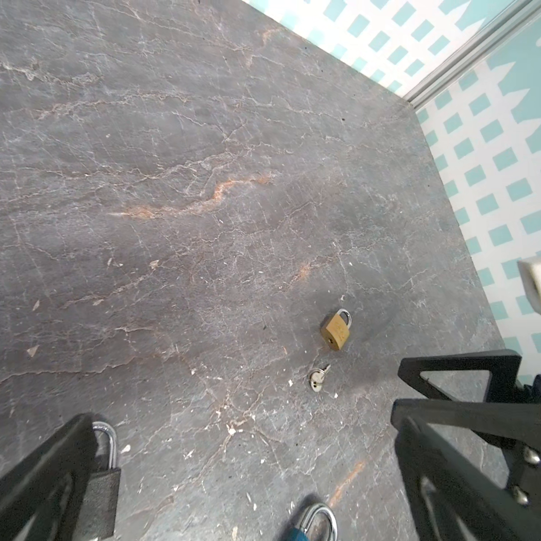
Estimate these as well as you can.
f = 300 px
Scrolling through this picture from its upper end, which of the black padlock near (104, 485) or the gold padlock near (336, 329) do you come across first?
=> the gold padlock
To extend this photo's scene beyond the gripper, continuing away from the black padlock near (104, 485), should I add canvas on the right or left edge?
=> right
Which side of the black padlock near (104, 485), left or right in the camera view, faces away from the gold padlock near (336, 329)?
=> left
